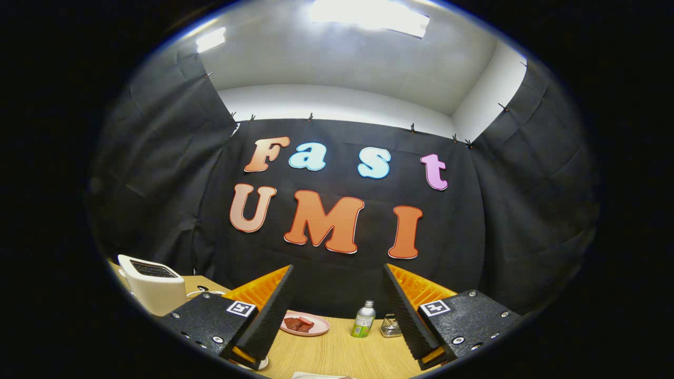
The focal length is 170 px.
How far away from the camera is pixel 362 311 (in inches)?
16.19

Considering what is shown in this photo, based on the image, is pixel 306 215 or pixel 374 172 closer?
pixel 306 215

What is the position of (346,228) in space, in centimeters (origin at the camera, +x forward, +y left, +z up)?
(82.2, -2.0, -17.9)

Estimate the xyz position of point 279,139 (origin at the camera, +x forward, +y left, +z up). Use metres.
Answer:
(1.156, 0.463, 0.485)

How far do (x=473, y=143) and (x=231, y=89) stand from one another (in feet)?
12.154

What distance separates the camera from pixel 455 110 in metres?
1.905

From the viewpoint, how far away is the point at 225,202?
3.182ft

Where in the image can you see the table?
(337, 352)

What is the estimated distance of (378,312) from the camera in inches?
24.25

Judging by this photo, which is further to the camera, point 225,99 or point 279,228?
point 225,99

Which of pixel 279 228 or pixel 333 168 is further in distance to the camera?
pixel 333 168

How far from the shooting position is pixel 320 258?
764 mm

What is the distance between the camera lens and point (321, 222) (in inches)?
33.14

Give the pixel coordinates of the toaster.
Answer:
(152, 284)

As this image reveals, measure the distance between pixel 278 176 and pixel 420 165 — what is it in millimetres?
894

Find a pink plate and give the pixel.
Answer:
[321,326]

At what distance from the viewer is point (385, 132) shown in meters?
1.177

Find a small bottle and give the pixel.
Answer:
(364, 319)

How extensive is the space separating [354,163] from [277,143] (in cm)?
59.2

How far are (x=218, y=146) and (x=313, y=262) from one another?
122.1 centimetres

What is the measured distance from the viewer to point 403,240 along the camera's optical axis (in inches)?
31.05
